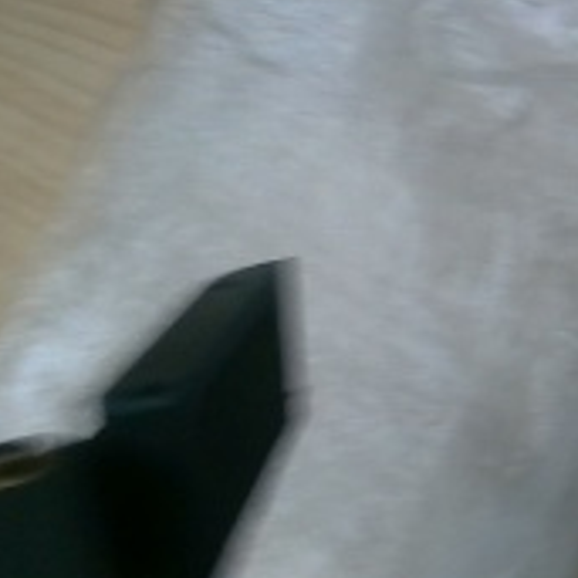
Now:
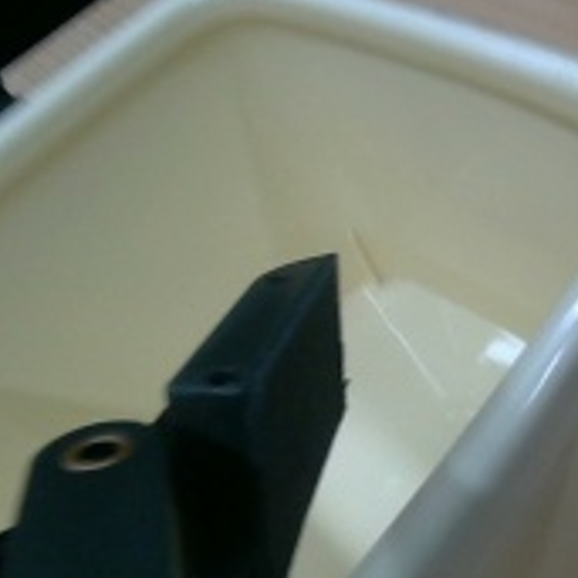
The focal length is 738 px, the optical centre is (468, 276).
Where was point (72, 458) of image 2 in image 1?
on the gripper
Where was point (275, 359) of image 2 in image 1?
on the gripper
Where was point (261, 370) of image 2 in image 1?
on the gripper
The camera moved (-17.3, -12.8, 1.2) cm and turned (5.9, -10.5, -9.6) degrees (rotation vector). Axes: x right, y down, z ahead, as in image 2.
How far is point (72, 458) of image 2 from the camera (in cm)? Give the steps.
Same point in image 1: it moves with the camera, so can't triangulate
Depth ~ 6.5 cm
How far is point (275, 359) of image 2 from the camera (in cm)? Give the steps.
Same point in image 1: it moves with the camera, so can't triangulate
Depth ~ 7.3 cm
